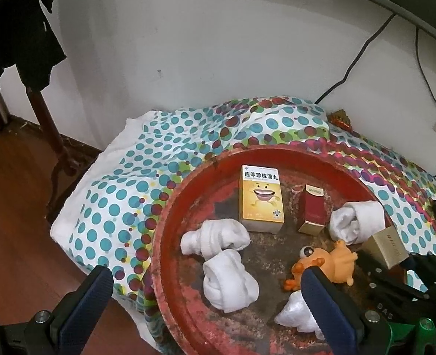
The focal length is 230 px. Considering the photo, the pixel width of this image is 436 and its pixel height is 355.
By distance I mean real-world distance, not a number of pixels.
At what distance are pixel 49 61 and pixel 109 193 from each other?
518mm

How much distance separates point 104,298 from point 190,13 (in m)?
0.592

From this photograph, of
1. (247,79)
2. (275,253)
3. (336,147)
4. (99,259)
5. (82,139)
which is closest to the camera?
(275,253)

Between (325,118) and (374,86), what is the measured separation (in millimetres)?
143

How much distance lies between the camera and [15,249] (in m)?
0.783

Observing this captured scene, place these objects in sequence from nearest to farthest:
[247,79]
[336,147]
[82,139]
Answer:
[336,147]
[247,79]
[82,139]

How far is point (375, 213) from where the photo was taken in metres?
0.248

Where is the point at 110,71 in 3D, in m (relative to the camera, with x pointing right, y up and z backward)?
(-0.371, 0.389, -0.686)

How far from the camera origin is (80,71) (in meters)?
0.740

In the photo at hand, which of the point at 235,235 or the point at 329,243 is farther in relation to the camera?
the point at 329,243

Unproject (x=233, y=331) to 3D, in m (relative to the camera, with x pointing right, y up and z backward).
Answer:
(0.018, -0.156, -0.195)

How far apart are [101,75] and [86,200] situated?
0.542 metres

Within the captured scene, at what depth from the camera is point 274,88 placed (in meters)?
0.513

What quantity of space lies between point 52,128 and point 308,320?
1028mm

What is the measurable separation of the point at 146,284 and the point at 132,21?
0.670 metres

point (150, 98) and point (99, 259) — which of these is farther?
point (150, 98)

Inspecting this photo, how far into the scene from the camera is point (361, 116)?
1.459 feet

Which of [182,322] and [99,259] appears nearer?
[182,322]

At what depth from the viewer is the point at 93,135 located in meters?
1.021

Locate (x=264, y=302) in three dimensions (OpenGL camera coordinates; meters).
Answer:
(0.053, -0.135, -0.218)

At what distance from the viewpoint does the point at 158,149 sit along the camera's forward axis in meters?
0.586

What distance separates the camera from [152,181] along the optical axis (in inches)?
17.30

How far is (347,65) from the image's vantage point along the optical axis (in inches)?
15.24
